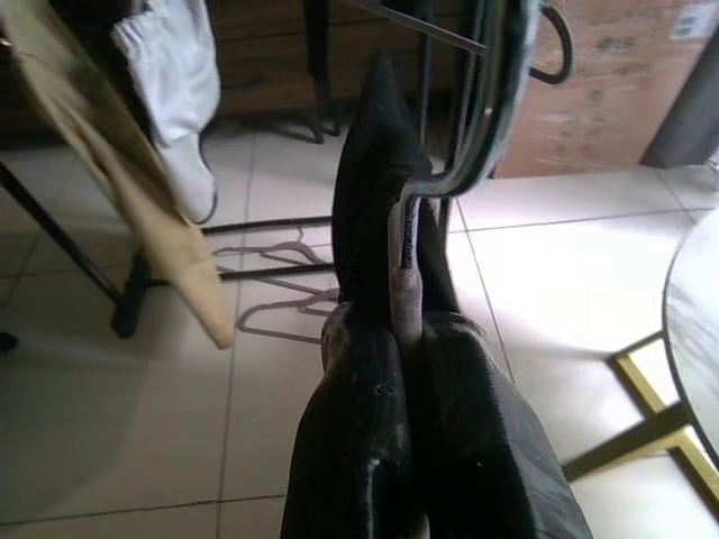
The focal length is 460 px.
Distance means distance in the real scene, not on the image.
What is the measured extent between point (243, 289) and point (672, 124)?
1.048 metres

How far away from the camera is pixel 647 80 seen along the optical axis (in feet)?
3.084

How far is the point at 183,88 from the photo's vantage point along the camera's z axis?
0.510 m

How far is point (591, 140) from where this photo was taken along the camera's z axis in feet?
3.405

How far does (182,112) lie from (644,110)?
979 mm

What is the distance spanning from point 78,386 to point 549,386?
909mm

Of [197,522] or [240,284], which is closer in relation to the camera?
[197,522]

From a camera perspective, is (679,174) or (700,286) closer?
(700,286)

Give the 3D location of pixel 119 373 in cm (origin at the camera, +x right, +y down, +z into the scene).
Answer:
(-47.2, 19.9, 88.4)

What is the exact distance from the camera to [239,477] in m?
0.792

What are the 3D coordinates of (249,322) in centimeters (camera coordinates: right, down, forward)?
(-22.9, 10.6, 93.7)

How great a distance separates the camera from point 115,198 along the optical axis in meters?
0.498

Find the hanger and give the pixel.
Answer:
(472, 135)

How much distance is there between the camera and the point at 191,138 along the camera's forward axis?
53.2 centimetres

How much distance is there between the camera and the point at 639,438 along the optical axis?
60.1 centimetres

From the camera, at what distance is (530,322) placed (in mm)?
931

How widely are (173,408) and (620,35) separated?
1.123 metres

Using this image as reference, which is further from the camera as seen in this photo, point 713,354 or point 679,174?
point 679,174
